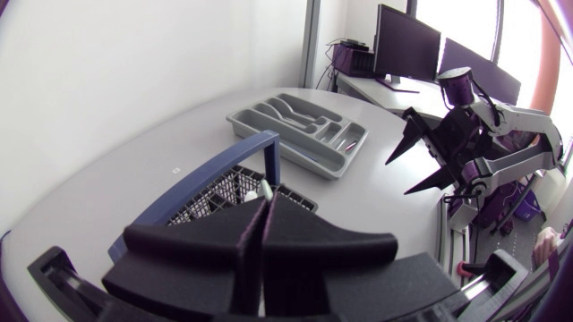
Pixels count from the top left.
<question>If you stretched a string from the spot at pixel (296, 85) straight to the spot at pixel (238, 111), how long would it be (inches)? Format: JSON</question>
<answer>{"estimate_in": 36.5}</answer>
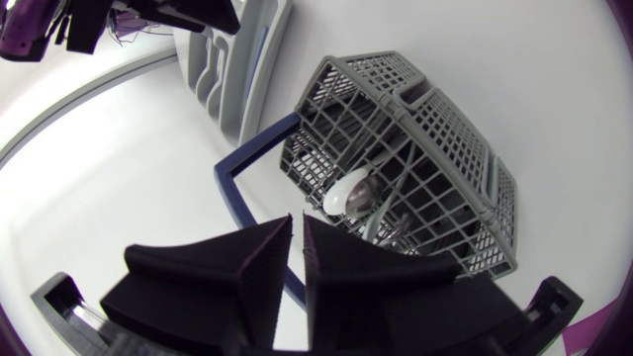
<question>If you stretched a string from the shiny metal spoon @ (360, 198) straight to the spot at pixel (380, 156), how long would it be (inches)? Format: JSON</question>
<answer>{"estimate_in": 1.3}</answer>
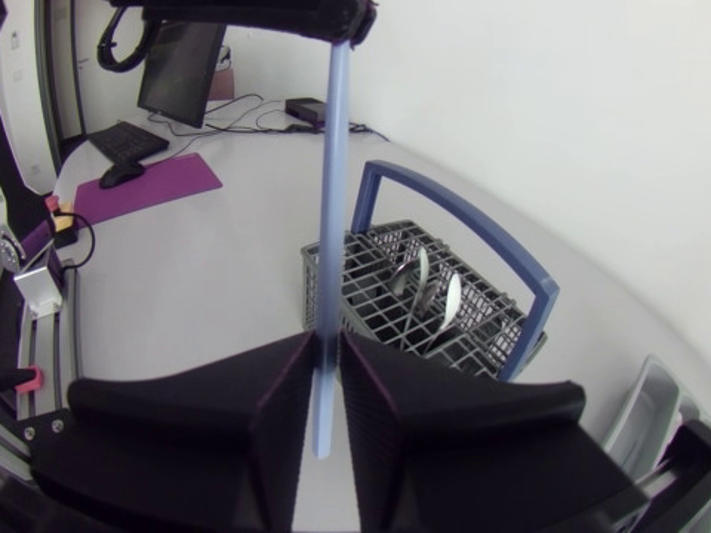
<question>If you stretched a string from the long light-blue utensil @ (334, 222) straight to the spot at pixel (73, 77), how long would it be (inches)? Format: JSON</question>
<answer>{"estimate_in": 180.0}</answer>
